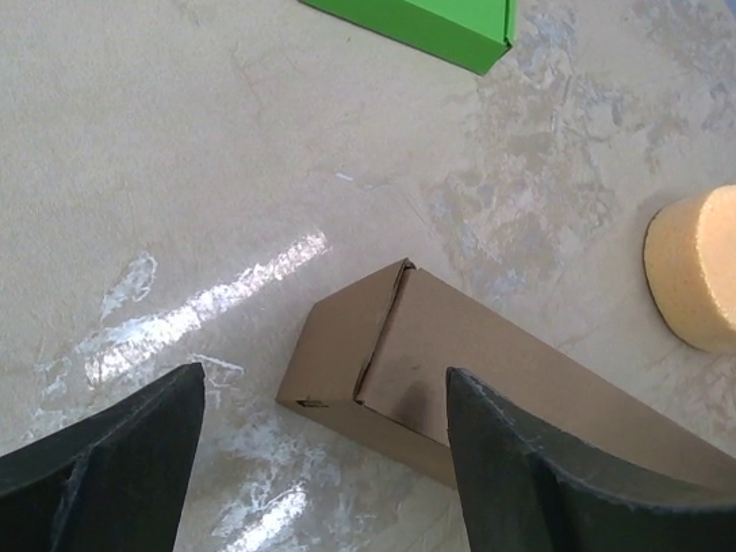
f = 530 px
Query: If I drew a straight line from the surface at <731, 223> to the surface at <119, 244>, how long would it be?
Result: My estimate is 13.9 in.
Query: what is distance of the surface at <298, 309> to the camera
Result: The camera is 9.9 in from the surface at <298, 309>.
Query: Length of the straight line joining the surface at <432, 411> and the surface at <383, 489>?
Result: Best guess: 4.1 in.
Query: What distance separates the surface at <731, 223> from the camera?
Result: Close to 13.2 in.
